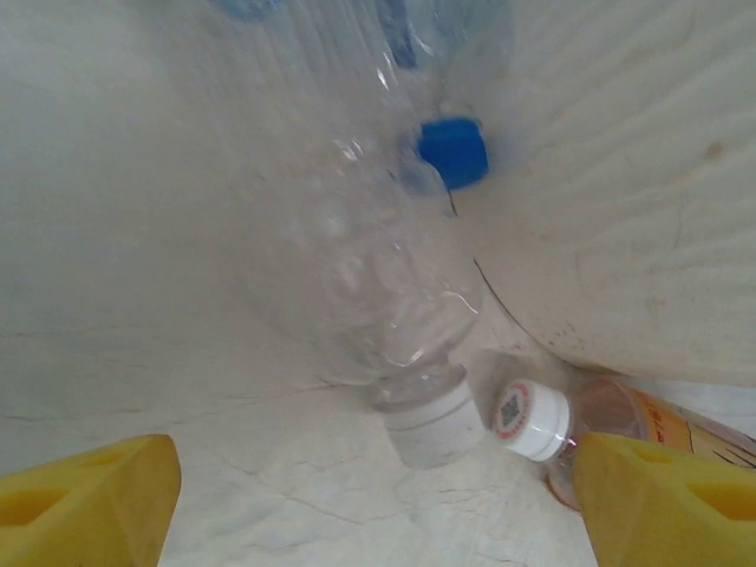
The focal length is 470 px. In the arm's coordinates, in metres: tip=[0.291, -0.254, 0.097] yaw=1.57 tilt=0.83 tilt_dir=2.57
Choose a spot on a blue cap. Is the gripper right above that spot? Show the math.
Blue cap: pixel (450, 144)
Spot straight below the gripper: (260, 431)
Gap right in the image ~ 0.050 m
Gap up in the image ~ 0.098 m
Image right, in the arm's axes = (cos(yaw), sin(yaw)) = (cos(1.57), sin(1.57)) = (0.001, 1.000)
Image up, in the arm's axes = (-sin(yaw), cos(yaw)) = (-1.000, 0.001)
Move = gap right * image right + gap up * image up = 0.050 * (0.001, 1.000) + 0.098 * (-1.000, 0.001) = (-0.098, 0.050) m
New position = tip + move = (0.291, -0.254) + (-0.098, 0.050) = (0.193, -0.204) m
Distance to move = sqrt((-0.098)**2 + 0.050**2) = 0.110 m
Lined up (within 0.02 m)? 0.110 >= 0.02, so no
